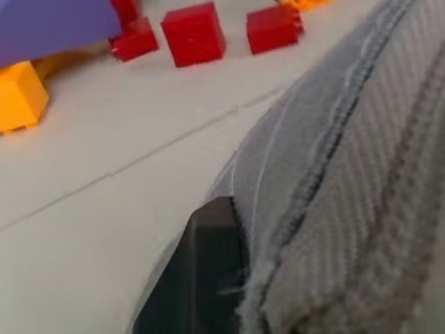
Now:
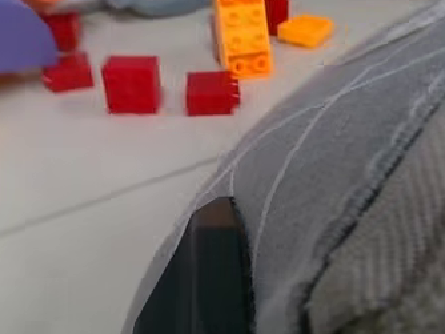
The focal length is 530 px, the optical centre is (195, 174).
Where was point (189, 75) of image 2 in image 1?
[249, 15]
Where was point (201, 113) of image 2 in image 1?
[266, 49]
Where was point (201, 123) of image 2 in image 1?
[267, 58]
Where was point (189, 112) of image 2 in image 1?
[253, 50]
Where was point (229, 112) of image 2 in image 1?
[295, 41]
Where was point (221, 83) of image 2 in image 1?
[282, 16]
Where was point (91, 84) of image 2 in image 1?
[156, 46]
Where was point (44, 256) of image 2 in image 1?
[131, 195]
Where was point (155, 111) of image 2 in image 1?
[220, 56]
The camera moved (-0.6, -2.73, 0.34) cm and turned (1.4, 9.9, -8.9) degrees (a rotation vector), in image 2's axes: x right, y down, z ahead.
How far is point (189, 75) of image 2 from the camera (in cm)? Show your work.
Same point in image 1: (249, 15)
Lens distortion: small
With the camera's turn undone = (249, 15) rotated by (-1.4, -9.9, 8.9) degrees = (180, 33)
Parallax in y = 33 - 75 = -42 px
Pixels from centre = 33 - 174 = -141 px
Depth = (focal length * move down - pixels from centre * move ahead) / parallax = (530 * (-2.73) - (-141) * 0.34) / (-42) = (-1446.9 - (-47.94)) / (-42) = -1398.96 / (-42) = 33.3 cm
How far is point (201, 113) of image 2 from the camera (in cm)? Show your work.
Same point in image 1: (266, 49)
Lens distortion: small
With the camera's turn undone = (266, 49) rotated by (-1.4, -9.9, 8.9) degrees = (191, 69)
Parallax in y = 69 - 113 = -44 px
Pixels from centre = 69 - 174 = -105 px
Depth = (focal length * move down - pixels from centre * move ahead) / parallax = (530 * (-2.73) - (-105) * 0.34) / (-44) = (-1446.9 - (-35.7)) / (-44) = -1411.2 / (-44) = 32.1 cm
